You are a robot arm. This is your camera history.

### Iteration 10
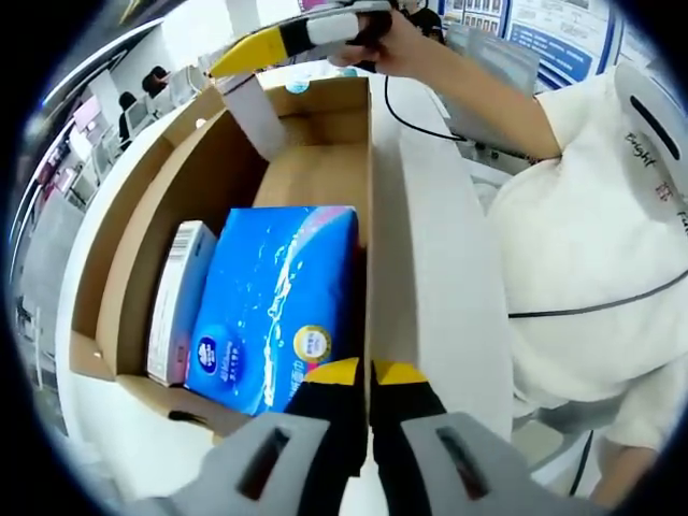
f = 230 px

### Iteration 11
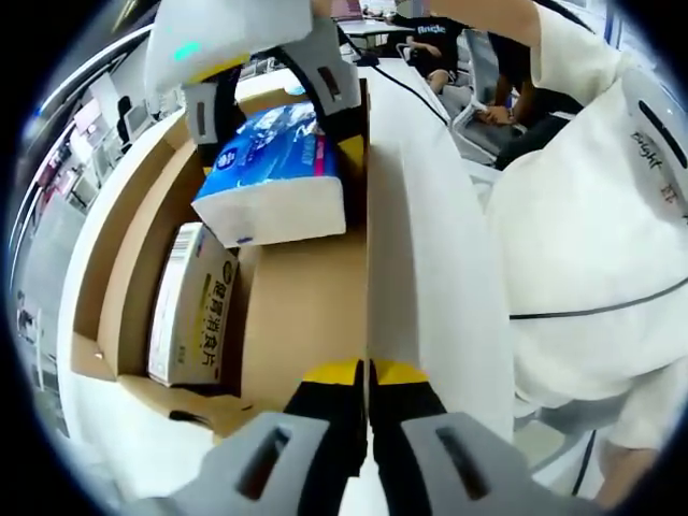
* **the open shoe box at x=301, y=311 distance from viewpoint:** 0.17 meters

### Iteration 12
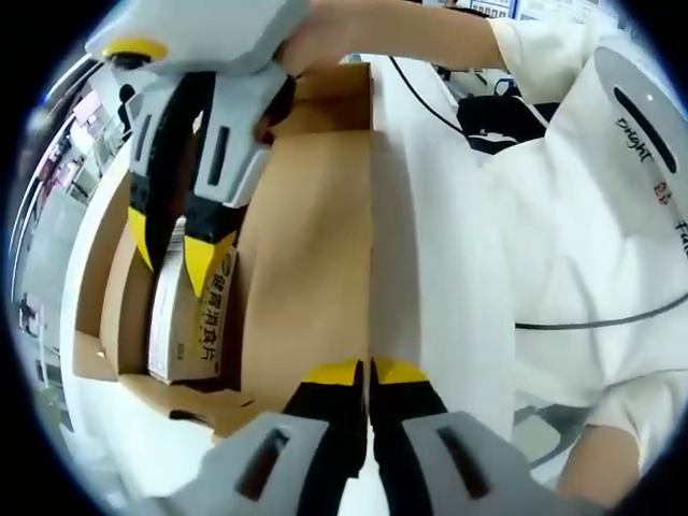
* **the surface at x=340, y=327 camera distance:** 0.17 meters
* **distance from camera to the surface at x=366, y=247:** 0.18 meters
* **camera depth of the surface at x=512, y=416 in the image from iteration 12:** 0.12 meters
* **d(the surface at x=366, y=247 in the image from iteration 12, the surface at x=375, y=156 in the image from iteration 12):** 0.11 meters
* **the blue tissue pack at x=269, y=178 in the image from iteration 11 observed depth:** 0.11 meters
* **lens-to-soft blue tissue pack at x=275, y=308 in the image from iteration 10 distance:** 0.11 meters
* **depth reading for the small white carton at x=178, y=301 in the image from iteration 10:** 0.11 meters
